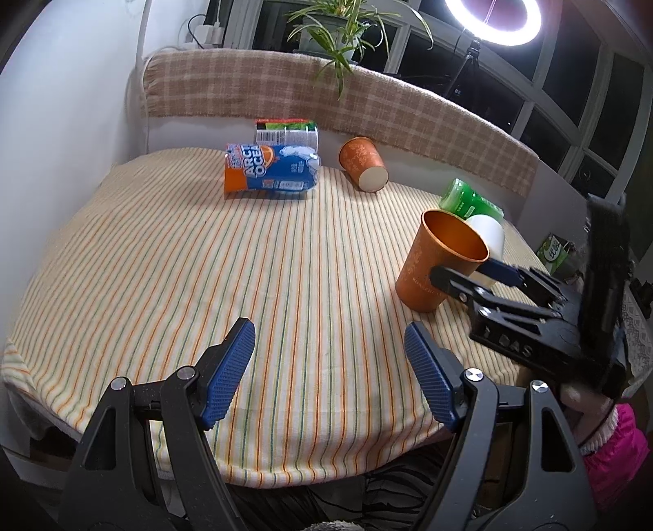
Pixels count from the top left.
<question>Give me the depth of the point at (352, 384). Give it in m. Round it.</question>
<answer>0.17 meters</answer>
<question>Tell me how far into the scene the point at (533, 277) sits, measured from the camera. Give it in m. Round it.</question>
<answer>0.17 meters</answer>
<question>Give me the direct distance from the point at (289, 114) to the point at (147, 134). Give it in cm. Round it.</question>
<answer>30 centimeters</answer>
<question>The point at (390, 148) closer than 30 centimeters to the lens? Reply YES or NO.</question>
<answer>NO</answer>
